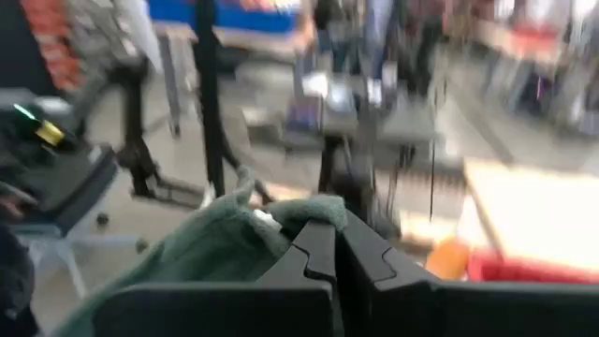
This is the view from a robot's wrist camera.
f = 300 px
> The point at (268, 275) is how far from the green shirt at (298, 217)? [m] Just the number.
0.040
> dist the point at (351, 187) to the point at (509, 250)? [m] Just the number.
0.643
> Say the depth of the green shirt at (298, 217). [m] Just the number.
0.100
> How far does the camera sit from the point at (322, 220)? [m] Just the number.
0.092
